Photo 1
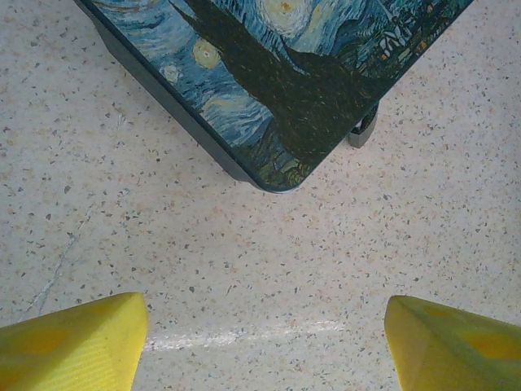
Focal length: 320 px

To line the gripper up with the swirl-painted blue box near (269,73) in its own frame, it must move 0.058 meters up.
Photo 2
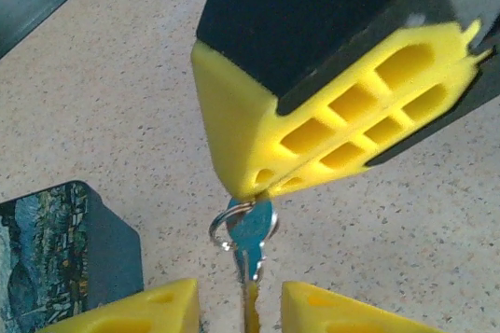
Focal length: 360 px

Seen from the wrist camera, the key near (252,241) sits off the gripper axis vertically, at 0.015 meters up.
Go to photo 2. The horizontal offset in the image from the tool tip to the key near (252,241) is 0.003 meters to the right.
